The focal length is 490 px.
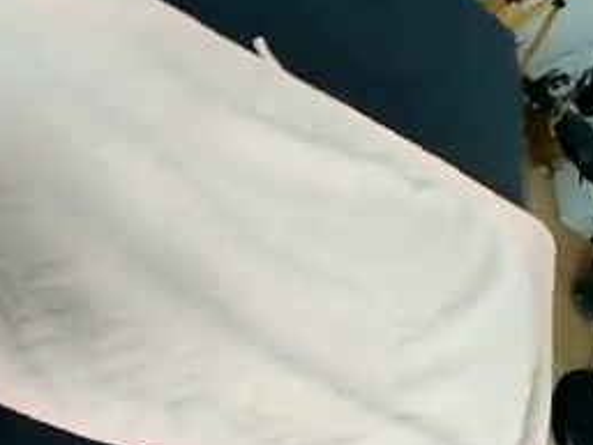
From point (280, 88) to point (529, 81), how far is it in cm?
212.3

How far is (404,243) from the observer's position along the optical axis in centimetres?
41.4

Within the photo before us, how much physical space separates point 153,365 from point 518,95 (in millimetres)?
628

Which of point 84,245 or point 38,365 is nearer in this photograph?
point 38,365

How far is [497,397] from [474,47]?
515 millimetres

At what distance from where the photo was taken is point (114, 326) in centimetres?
27.5

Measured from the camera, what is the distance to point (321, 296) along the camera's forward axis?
35.1 cm

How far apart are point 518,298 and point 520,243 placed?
0.067 meters

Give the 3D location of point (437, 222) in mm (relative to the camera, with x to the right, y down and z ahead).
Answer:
(130, -2, 444)

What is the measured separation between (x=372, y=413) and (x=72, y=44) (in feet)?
1.242

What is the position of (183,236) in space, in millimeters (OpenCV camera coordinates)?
(-77, 7, 325)

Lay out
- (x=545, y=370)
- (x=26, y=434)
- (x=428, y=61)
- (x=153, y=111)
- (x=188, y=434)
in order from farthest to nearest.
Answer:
(x=428, y=61), (x=545, y=370), (x=153, y=111), (x=188, y=434), (x=26, y=434)

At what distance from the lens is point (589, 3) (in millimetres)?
1770

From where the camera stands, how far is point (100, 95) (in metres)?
0.347

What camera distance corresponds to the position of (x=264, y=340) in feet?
1.029

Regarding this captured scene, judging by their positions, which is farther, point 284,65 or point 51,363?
point 284,65

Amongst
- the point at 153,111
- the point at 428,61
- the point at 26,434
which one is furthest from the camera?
the point at 428,61

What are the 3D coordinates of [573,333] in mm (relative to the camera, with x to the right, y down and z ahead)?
(1036, 393, 1583)

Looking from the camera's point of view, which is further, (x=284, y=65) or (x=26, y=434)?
(x=284, y=65)

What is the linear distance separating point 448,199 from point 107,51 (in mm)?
347

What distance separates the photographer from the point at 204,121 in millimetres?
379

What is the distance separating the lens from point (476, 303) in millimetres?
418

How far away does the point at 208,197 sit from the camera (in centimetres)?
34.9
